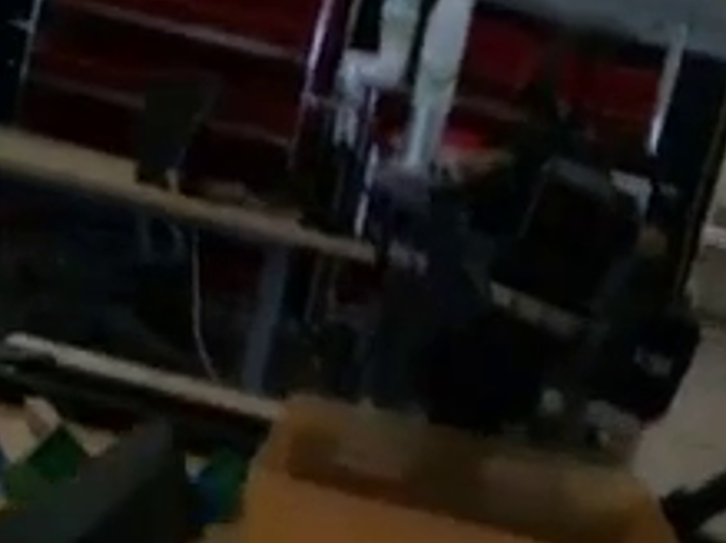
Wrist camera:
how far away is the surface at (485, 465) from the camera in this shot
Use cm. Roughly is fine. 76
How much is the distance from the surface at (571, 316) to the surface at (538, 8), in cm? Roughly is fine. 373
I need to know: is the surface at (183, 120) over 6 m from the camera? Nope.
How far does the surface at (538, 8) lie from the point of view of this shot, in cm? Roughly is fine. 415
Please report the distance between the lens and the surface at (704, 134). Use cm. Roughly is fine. 404
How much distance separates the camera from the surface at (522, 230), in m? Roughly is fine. 0.63
